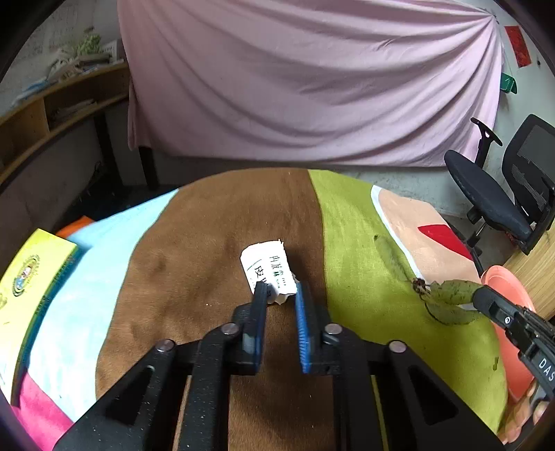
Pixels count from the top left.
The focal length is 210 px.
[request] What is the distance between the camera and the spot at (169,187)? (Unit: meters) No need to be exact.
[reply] 1.05 m
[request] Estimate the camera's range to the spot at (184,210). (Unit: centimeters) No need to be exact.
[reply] 19 cm
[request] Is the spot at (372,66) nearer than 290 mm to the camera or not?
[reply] no
